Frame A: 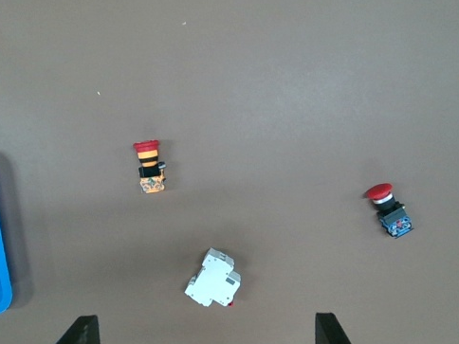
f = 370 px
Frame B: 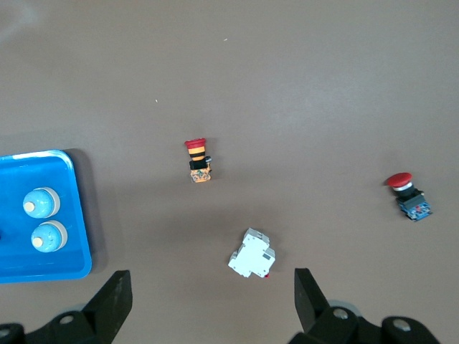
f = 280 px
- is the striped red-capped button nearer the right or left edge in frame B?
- Right.
